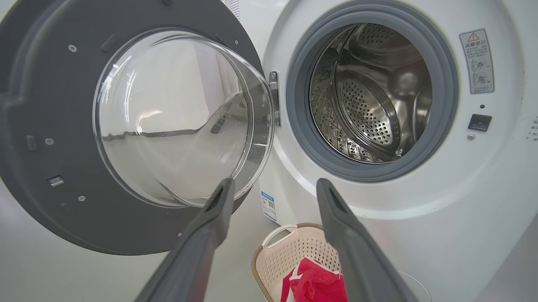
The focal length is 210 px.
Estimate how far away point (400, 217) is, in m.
0.383
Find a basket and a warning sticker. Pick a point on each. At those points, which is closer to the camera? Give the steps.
Basket: at (277, 257), depth: about 52.3 cm
Warning sticker: at (473, 39), depth: about 24.4 cm
Compare the depths: 24.4 < 52.3
Closer to the camera: warning sticker
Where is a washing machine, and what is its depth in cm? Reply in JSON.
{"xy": [361, 93], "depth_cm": 68.5}
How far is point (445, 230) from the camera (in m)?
0.329
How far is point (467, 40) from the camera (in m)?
0.249
